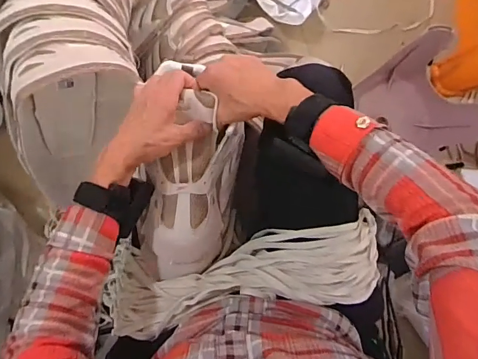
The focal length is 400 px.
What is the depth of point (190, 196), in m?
0.466
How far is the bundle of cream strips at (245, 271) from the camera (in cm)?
50.5
